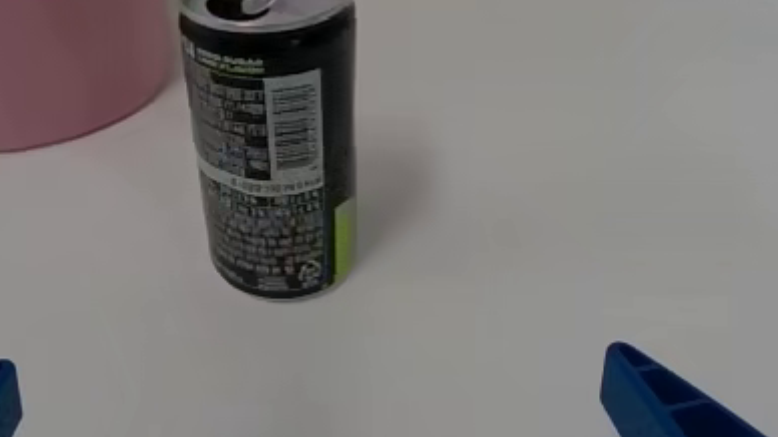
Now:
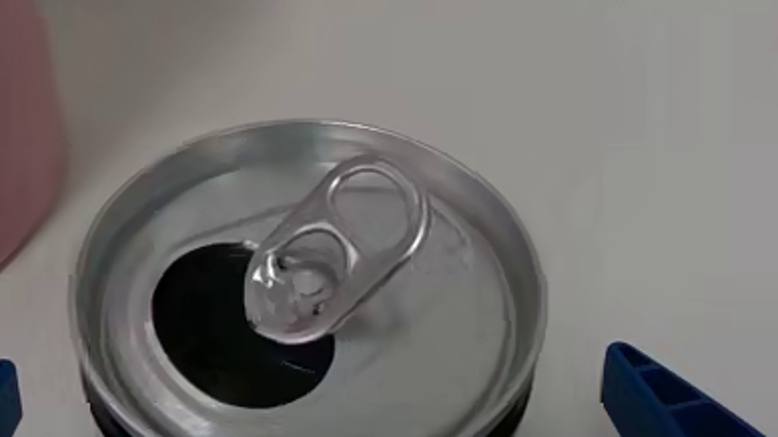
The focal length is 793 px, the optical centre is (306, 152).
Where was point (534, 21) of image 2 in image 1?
[507, 1]
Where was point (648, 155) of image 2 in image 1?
[559, 73]
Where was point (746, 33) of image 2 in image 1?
[664, 10]
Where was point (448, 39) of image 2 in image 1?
[441, 10]
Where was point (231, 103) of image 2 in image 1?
hidden
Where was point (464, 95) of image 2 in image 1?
[442, 40]
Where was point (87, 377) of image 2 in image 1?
[183, 13]
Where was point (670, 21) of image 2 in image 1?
[609, 2]
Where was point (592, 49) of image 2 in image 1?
[543, 17]
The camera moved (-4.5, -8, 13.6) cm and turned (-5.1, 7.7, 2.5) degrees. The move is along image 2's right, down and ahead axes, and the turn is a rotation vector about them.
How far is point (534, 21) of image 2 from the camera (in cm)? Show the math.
In image 1: (507, 1)
Lens distortion: small
Without the rotation = (507, 1) rotated by (5.1, -7.7, -2.5) degrees = (391, -75)
Shift in x = 391 - 534 = -143 px
Pixels from centre = 391 - 306 = 85 px
Depth = (focal length * move right - pixels from centre * move ahead) / shift = (793 * (-4.5) - 85 * 13.6) / (-143) = (-3568.5 - 1156) / (-143) = -4724.5 / (-143) = 33.0 cm
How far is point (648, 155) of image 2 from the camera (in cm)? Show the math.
In image 1: (559, 73)
Lens distortion: small
Without the rotation = (559, 73) rotated by (5.1, -7.7, -2.5) degrees = (443, -4)
Shift in x = 443 - 648 = -205 px
Pixels from centre = 443 - 306 = 137 px
Depth = (focal length * move right - pixels from centre * move ahead) / shift = (793 * (-4.5) - 137 * 13.6) / (-205) = (-3568.5 - 1863.2) / (-205) = -5431.7 / (-205) = 26.5 cm
